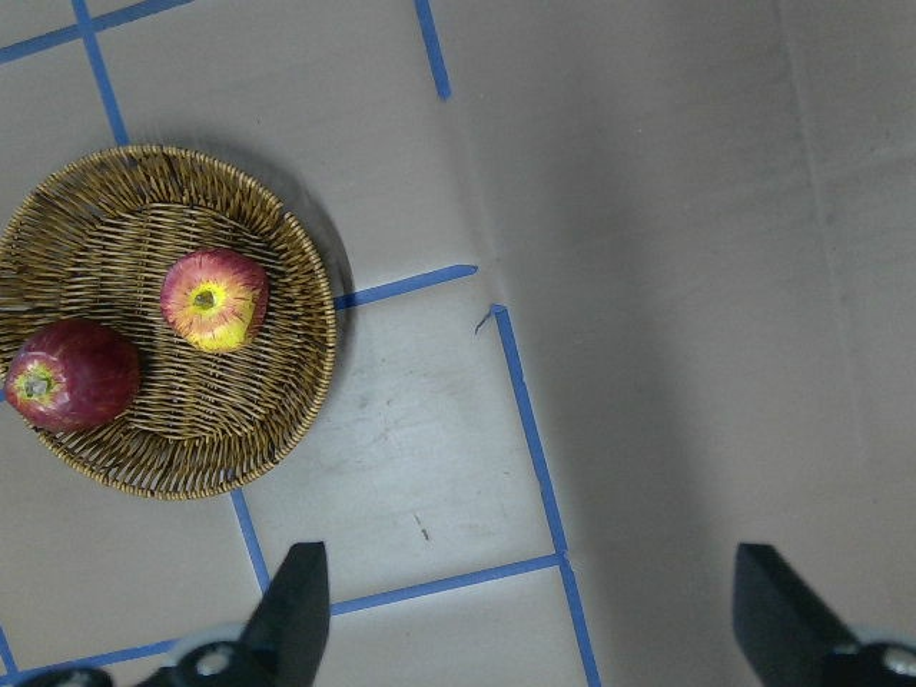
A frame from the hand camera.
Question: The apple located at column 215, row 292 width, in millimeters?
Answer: 65

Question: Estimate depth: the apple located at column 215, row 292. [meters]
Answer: 0.425

